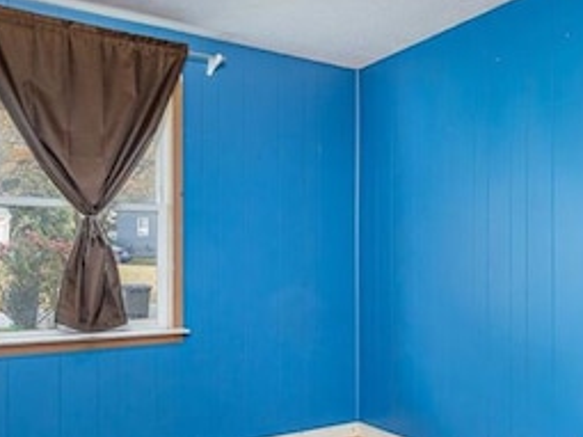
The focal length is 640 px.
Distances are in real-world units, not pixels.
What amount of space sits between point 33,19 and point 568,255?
9.58ft

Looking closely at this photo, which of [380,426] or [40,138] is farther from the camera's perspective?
[380,426]

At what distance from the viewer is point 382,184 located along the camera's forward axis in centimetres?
430

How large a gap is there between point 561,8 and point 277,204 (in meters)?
2.04

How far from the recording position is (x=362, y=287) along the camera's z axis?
14.6 ft

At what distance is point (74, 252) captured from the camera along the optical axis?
3529 millimetres

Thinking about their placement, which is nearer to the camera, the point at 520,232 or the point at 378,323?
the point at 520,232

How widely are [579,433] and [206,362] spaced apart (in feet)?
7.05

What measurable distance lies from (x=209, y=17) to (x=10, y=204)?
1.47 meters

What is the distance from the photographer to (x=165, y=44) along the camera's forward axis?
3.82 metres

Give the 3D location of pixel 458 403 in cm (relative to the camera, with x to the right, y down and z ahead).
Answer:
(99, 109, 356)

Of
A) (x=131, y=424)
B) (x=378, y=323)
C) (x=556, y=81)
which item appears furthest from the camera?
(x=378, y=323)

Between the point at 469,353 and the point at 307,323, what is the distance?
1.17m

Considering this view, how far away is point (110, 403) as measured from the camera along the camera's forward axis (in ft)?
11.8

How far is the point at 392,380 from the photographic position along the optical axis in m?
4.11

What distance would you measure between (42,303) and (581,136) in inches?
113

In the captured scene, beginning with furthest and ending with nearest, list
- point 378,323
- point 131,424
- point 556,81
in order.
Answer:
point 378,323, point 131,424, point 556,81

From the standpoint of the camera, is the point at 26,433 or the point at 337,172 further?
the point at 337,172

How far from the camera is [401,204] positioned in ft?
13.5

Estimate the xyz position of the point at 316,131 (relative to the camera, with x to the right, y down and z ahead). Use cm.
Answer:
(20, -58, 438)

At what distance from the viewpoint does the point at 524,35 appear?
3.24 meters

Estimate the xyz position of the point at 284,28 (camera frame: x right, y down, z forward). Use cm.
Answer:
(-1, -111, 387)

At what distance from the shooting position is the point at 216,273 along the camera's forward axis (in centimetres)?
397
